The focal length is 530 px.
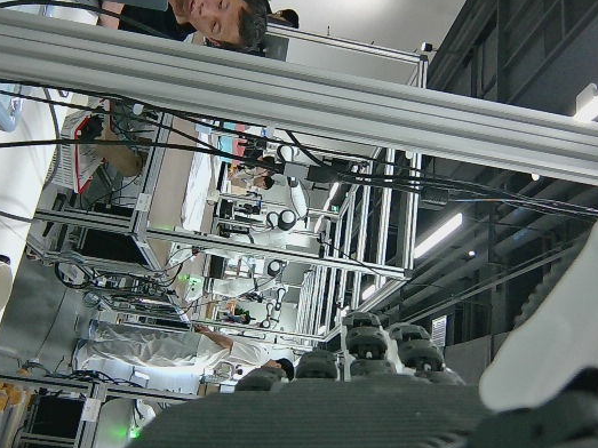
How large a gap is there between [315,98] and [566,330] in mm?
478

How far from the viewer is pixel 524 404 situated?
0.225 feet

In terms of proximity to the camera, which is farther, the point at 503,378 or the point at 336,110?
the point at 336,110

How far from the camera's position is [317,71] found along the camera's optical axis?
535mm

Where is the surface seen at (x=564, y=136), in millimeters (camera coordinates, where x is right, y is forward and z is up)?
(278, 546, 92)

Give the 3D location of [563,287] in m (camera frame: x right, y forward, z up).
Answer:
(0.037, 0.072, -0.009)

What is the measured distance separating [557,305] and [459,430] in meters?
0.025

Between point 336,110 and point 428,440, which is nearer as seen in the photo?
point 428,440

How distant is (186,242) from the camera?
7.656 ft

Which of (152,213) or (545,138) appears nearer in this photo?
(545,138)

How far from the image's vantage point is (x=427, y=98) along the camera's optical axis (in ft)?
1.763

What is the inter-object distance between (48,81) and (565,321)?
54.7 cm

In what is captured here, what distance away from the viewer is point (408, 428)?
0.267ft

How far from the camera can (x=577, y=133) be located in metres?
0.549

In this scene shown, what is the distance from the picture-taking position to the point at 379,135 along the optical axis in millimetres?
533

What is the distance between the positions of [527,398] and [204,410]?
50 millimetres

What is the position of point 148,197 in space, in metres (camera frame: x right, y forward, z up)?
(-0.631, 2.250, 0.112)

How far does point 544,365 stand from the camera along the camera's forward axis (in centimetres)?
6.8

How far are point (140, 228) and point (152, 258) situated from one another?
32.0 centimetres

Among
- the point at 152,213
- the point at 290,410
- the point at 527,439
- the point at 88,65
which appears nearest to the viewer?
the point at 527,439

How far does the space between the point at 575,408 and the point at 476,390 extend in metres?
0.031

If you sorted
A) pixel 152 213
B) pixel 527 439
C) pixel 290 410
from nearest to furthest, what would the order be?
pixel 527 439, pixel 290 410, pixel 152 213

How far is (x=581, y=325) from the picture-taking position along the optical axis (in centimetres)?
6.7
